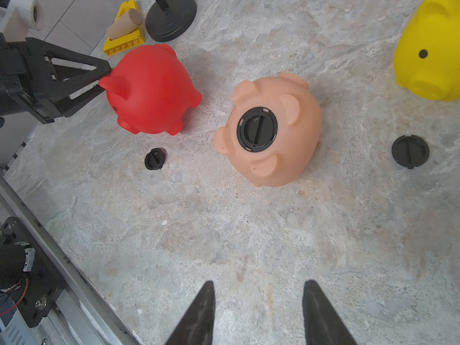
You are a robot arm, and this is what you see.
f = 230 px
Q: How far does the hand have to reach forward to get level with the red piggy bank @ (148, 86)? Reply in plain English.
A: Estimated 239 millimeters.
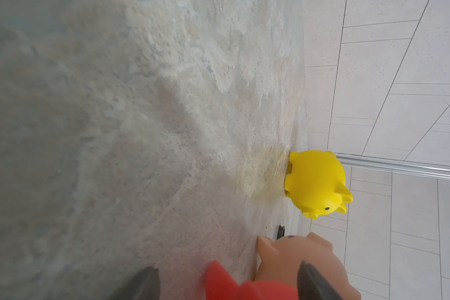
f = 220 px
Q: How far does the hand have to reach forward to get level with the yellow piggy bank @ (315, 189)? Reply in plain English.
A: Estimated 245 millimeters.
